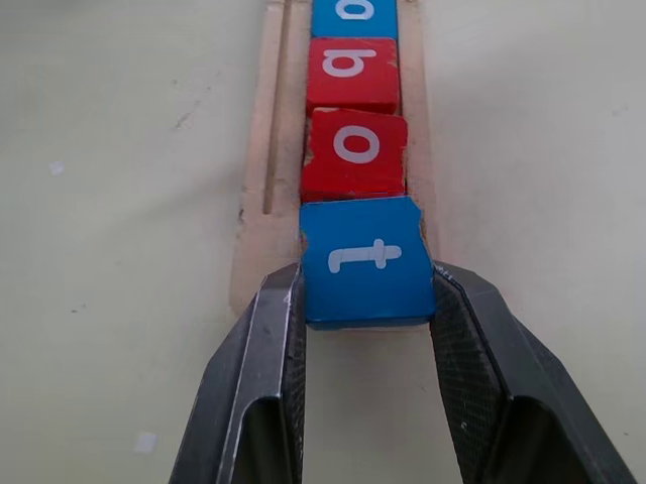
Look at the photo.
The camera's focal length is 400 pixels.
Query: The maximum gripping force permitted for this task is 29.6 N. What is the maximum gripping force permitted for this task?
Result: The maximum permitted gripping force is 29.6 N.
Query: Distance of the tray seen at 254,217 from camera < 5.9 cm? Return a boolean.
Result: false
Query: Which is nearer to the camera, would you say: pixel 81,324 or pixel 474,358?
Result: Looks like pixel 474,358.
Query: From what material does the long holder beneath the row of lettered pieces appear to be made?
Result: It appears to be made of wood.
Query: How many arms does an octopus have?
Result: An octopus has eight arms.
Query: Is pixel 238,346 further away from the camera than pixel 311,138? Return a boolean.
Result: false
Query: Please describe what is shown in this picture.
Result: A gripper is positioned around a lettered block at the end of a row of red and blue lettered blocks set along a wooden holder on a pale surface.
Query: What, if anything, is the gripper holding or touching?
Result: The gripper is holding a blue block marked with the letter t.
